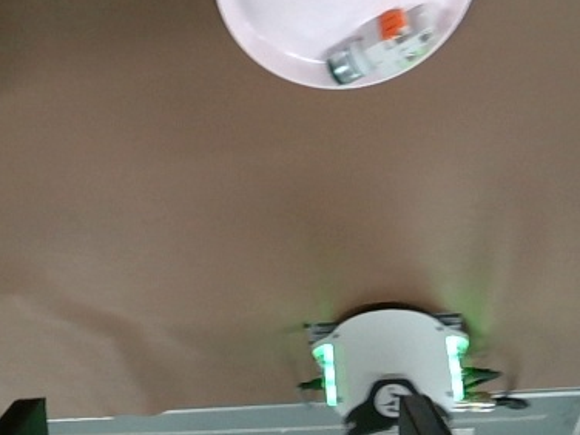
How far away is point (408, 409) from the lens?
5.74 inches

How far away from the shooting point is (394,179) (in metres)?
0.571

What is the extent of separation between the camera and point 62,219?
62.2cm

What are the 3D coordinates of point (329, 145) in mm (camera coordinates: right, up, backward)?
(35, 65, -543)

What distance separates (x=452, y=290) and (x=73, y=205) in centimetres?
42.7

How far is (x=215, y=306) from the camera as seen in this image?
0.726 m

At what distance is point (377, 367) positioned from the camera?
0.678 metres

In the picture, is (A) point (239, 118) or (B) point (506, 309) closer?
(A) point (239, 118)

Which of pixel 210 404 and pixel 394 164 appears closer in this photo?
pixel 394 164

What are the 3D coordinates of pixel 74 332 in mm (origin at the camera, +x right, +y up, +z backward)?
(-283, -151, -776)

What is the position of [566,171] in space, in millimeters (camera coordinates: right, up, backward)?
(256, 42, -561)

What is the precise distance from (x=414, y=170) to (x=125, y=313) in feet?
1.319

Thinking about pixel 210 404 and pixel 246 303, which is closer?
pixel 246 303

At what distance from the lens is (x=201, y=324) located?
75.4 centimetres

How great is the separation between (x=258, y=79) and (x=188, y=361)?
46.5 centimetres

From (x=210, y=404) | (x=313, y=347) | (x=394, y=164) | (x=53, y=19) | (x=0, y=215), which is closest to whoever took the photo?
(x=53, y=19)

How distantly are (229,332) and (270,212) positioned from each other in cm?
22.9

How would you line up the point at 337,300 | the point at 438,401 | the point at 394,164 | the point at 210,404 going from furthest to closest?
the point at 210,404 → the point at 337,300 → the point at 438,401 → the point at 394,164

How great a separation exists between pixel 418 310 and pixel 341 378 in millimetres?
121

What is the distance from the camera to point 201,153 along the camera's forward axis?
21.79 inches

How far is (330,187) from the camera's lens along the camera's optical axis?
581mm

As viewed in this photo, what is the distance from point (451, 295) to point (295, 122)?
0.303 metres

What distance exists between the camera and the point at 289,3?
1.453 feet
